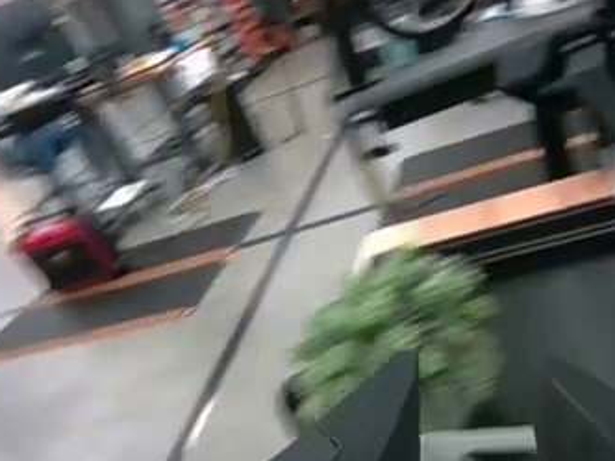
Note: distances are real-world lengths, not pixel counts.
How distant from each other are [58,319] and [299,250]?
1.351m

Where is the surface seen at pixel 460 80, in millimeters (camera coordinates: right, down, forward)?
(213, -209, 824)

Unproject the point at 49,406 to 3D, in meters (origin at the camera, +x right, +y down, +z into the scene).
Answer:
(-1.016, 0.712, 2.593)

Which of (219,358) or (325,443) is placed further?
(219,358)

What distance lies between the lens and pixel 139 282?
330.8 cm

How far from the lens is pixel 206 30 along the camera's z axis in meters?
4.714

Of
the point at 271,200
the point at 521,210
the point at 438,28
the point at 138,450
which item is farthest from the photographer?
the point at 271,200

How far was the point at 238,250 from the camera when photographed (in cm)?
313.7

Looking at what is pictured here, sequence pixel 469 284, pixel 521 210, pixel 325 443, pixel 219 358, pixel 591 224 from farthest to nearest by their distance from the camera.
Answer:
pixel 219 358 > pixel 521 210 > pixel 591 224 > pixel 469 284 > pixel 325 443

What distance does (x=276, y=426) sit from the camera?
1.871 metres

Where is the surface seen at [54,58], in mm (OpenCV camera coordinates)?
(-1388, -962, 3778)

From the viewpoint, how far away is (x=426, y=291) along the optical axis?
40.2 cm

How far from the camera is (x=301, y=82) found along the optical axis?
16.999ft

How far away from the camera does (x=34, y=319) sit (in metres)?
3.446

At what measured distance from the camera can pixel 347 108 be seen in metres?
0.879

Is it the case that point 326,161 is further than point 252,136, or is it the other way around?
point 252,136

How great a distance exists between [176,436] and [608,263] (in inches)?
70.99

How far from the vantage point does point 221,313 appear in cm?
264.6

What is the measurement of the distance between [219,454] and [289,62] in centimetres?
428.2

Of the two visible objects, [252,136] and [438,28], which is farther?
[252,136]

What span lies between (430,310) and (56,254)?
328.3 cm

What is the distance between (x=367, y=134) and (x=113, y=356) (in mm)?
2130

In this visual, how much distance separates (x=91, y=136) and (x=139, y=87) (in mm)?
430
